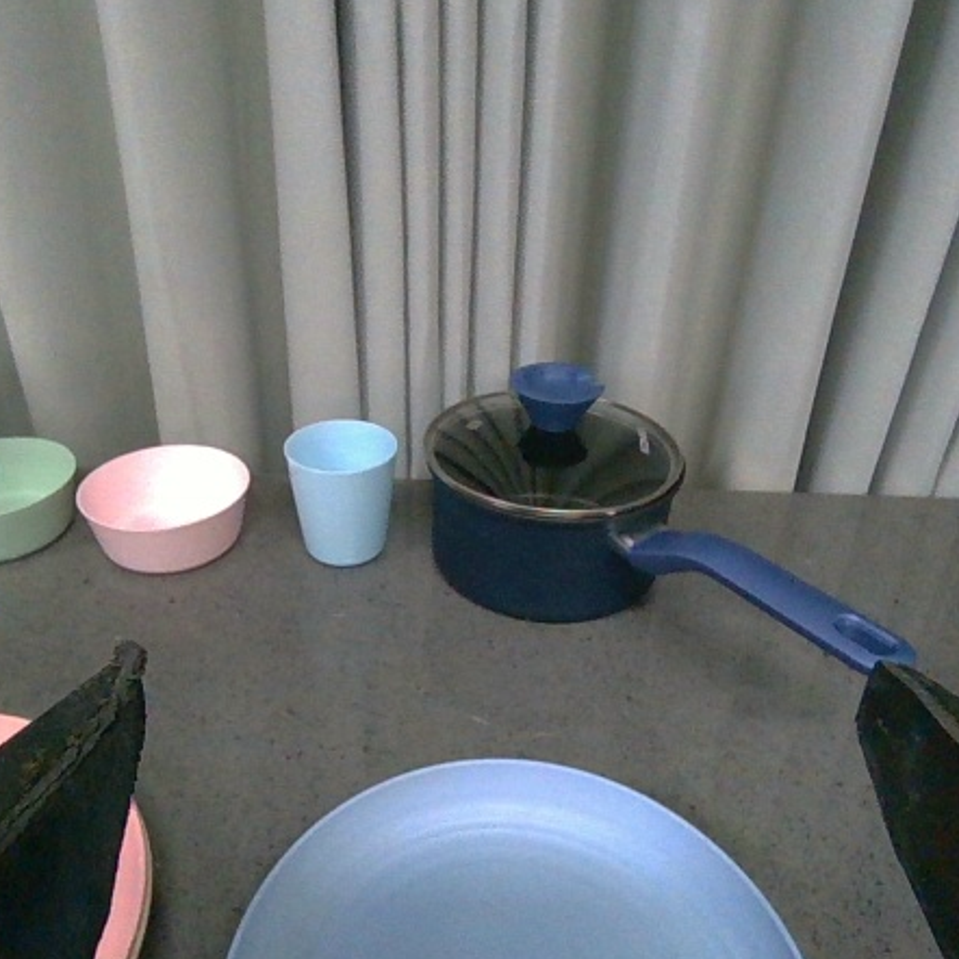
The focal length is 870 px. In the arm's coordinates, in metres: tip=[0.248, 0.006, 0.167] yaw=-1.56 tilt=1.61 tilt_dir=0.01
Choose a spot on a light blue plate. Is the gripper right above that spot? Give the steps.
Light blue plate: pixel (521, 892)
Spot straight below the gripper: below the image
Offset right in the image ≈ 0.027 m
Offset up in the image ≈ 0.174 m
Image right, in the arm's axes = (cos(yaw), sin(yaw)) = (cos(-1.56), sin(-1.56)) = (0.011, -1.000)
Image up, in the arm's axes = (-sin(yaw), cos(yaw)) = (1.000, 0.011)
Move = offset right × image right + offset up × image up = 0.027 × (0.011, -1.000) + 0.174 × (1.000, 0.011) = (0.174, -0.025) m
New position = tip + move = (0.248, 0.006) + (0.174, -0.025) = (0.422, -0.019) m
Distance to move = √(0.174² + (-0.025)²) = 0.176 m
Lined up (within 0.02 m)? 0.176 ≥ 0.02, so no
